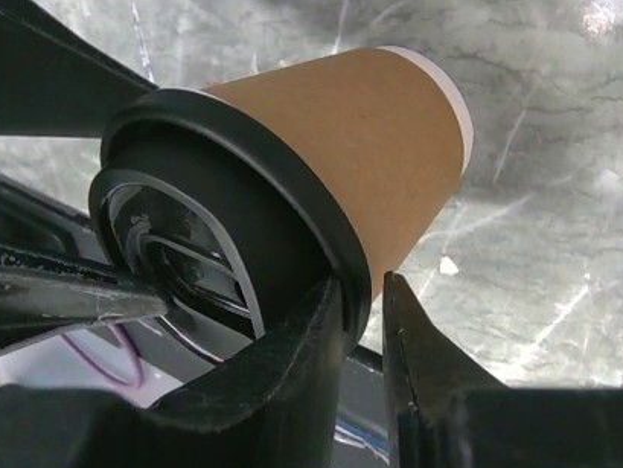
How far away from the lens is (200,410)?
0.071 m

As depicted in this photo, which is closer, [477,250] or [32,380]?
[477,250]

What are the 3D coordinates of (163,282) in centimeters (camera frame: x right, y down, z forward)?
(-4.1, 1.3, 17.4)

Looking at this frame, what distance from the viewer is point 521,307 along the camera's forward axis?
232 mm

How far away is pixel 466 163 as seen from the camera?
0.688ft

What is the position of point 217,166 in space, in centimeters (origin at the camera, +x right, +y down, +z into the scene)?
(-2.1, -1.5, 13.9)

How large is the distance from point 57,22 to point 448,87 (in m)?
0.122

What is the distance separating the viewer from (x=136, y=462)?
4.0 cm

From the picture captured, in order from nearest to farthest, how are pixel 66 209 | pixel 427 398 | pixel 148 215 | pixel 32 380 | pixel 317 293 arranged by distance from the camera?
1. pixel 427 398
2. pixel 317 293
3. pixel 148 215
4. pixel 66 209
5. pixel 32 380

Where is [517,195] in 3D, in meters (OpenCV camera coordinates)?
(0.073, -0.014, 0.207)

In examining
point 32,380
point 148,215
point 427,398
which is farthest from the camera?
point 32,380

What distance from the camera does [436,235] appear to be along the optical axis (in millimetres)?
242

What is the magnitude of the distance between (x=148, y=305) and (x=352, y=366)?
178 mm

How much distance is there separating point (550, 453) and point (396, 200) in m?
0.132

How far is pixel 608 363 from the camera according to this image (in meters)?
0.219

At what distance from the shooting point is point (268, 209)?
0.138m

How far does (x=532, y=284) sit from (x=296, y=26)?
0.445 feet

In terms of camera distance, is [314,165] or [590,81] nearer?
[314,165]

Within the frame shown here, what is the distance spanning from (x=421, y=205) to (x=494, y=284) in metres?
0.081

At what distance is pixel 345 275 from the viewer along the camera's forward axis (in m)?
0.140

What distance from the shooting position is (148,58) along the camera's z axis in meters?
0.307

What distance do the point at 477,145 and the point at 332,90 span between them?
6.8 cm

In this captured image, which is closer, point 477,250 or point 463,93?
point 463,93
